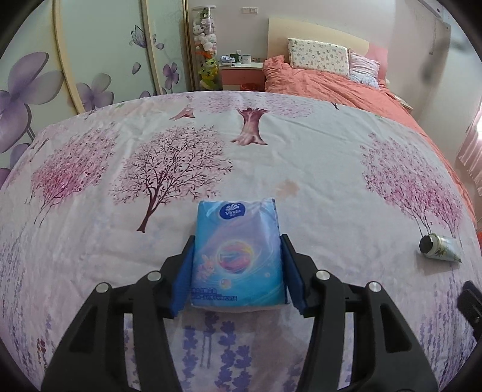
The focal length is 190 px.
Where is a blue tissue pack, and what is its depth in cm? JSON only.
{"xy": [236, 268], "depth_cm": 9.6}
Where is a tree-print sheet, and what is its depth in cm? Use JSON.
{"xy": [101, 199], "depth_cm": 15.0}
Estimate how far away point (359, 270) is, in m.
0.11
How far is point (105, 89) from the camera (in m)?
0.69
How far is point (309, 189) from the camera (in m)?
0.16
